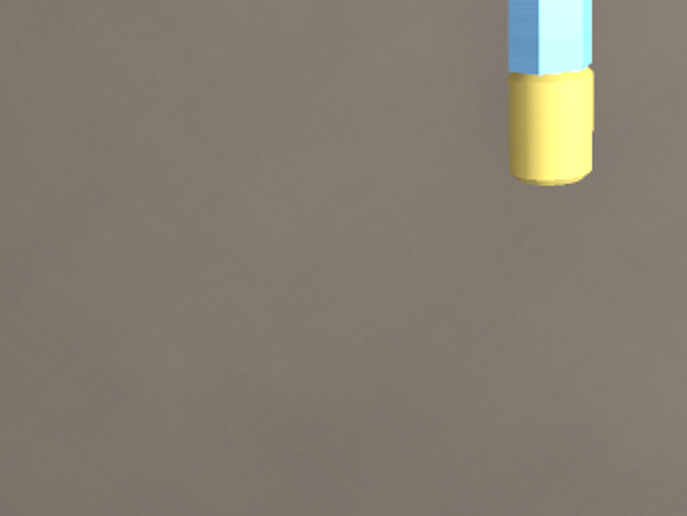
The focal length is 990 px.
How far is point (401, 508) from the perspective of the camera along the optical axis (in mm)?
163

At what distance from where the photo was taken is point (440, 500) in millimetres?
163

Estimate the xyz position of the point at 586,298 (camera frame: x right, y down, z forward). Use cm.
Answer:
(3.6, 0.6, 15.4)

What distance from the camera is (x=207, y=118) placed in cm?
13.9

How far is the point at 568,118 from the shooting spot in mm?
133

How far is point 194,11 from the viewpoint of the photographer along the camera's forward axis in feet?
0.440

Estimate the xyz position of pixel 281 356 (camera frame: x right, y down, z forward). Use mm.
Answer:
(-10, 15, 152)

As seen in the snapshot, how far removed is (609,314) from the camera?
15.5 cm

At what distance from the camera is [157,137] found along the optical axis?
139mm

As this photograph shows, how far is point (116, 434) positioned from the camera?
0.154 meters

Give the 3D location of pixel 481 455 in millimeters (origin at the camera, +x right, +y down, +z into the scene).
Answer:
(22, 32, 161)

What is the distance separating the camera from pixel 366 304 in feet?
0.494
